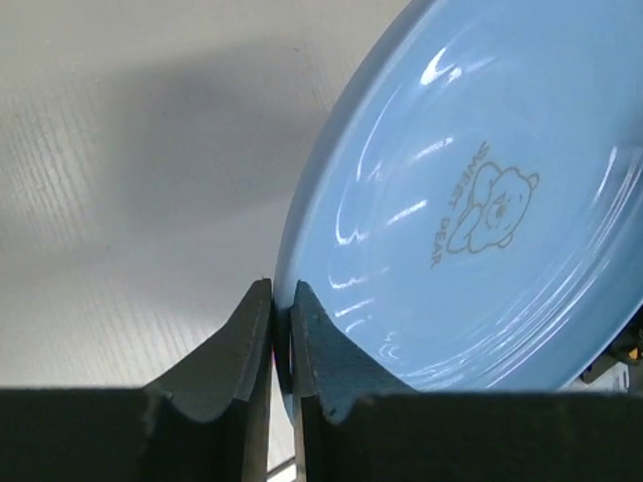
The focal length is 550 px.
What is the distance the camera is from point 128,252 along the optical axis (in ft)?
0.861

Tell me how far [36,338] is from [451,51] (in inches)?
8.48

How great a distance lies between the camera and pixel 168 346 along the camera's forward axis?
0.277m

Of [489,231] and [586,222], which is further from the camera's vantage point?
[586,222]

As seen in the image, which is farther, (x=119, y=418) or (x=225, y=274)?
(x=225, y=274)

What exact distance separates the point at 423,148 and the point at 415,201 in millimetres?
17

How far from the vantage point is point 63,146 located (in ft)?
0.794

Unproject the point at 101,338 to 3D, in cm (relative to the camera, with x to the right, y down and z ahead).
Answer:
(-10.7, 4.8, 25.9)

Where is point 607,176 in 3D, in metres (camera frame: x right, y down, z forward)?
(0.108, -0.025, 0.212)

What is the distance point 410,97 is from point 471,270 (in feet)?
0.259

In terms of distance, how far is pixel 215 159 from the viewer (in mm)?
282

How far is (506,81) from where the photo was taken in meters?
0.159

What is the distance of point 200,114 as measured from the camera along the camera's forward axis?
274 millimetres

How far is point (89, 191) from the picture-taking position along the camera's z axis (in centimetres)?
25.0

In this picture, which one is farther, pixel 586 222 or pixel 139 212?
pixel 139 212

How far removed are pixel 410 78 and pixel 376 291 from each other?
67mm

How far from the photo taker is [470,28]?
140 millimetres

